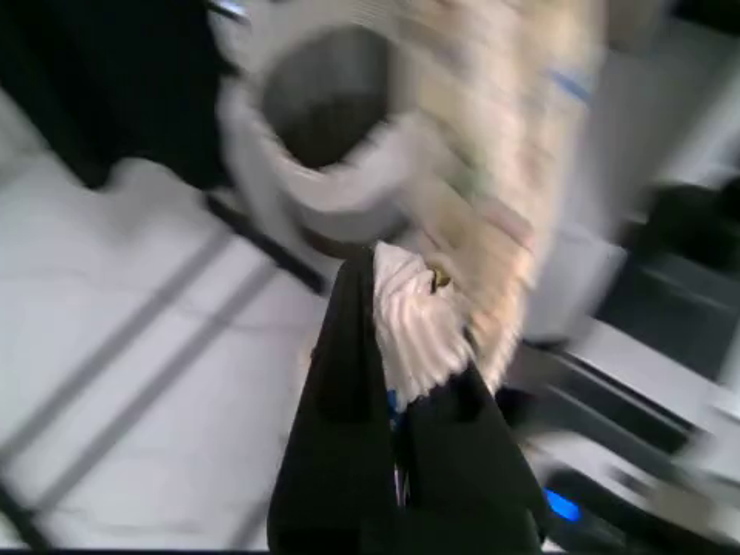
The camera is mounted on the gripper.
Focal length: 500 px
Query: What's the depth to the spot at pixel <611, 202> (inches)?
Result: Looks like 46.2 inches.
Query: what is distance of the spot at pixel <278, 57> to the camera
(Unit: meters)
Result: 0.985 meters, roughly.
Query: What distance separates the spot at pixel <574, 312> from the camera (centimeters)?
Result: Looks like 105.6 centimeters.
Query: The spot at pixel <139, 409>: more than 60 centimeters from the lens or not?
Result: yes
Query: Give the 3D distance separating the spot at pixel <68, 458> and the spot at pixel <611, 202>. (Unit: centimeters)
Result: I'd say 126.9 centimeters.
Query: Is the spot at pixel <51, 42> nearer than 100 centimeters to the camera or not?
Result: yes
